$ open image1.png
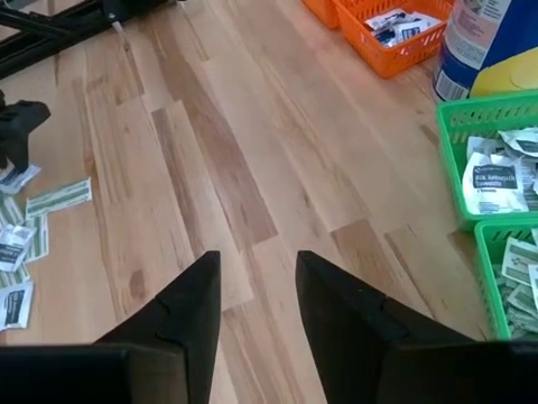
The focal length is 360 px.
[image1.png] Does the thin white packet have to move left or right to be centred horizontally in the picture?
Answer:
Right.
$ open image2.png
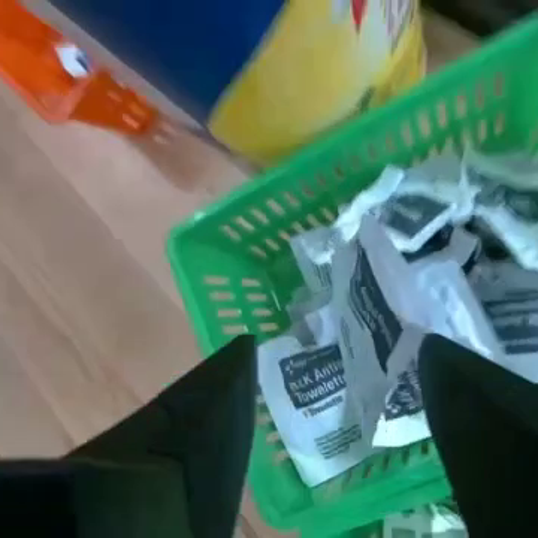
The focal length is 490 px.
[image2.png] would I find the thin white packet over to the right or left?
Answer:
Right.
